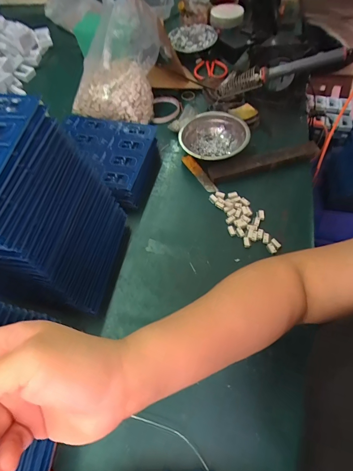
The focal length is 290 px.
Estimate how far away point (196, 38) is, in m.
0.72
